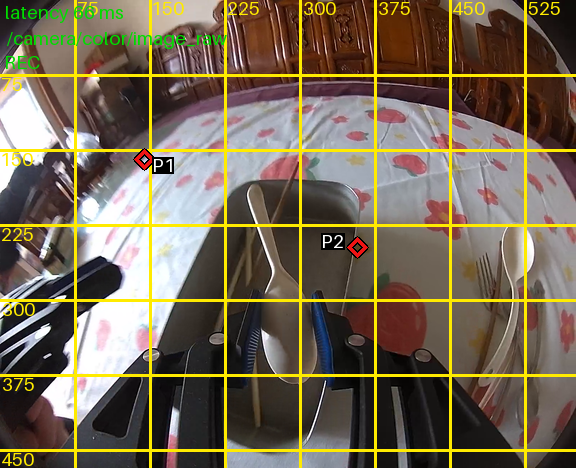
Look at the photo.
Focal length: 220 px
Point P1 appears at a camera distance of 500 mm.
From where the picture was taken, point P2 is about 206 mm away.
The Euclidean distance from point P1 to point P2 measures 604 mm.
